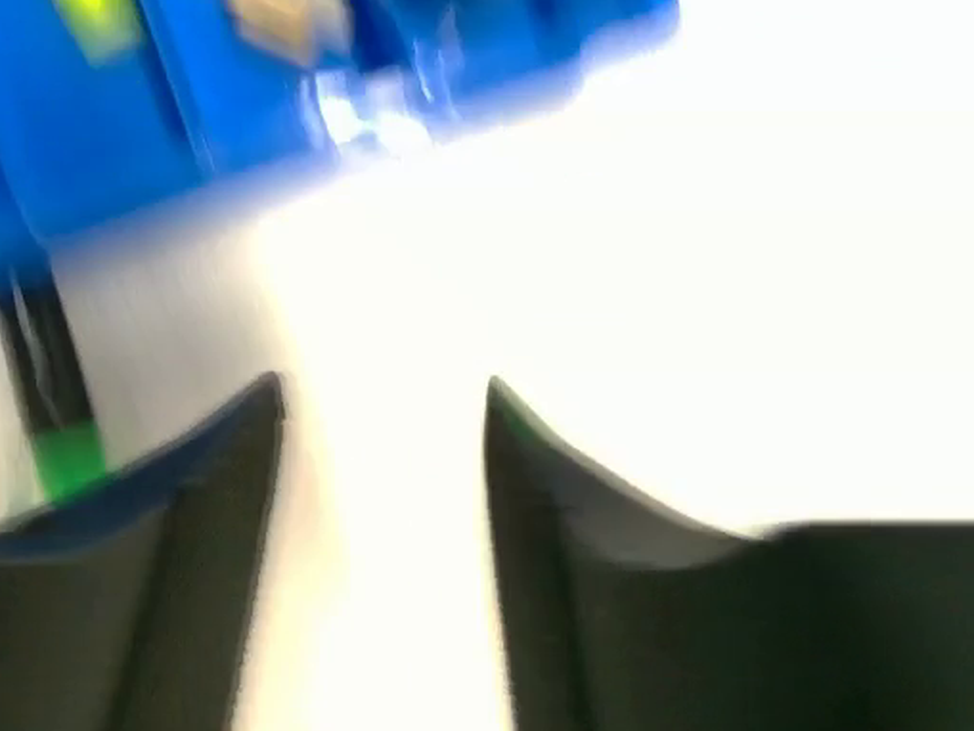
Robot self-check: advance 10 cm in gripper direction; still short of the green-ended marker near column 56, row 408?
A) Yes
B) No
B)
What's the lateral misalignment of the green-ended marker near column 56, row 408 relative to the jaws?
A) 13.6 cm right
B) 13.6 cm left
B)
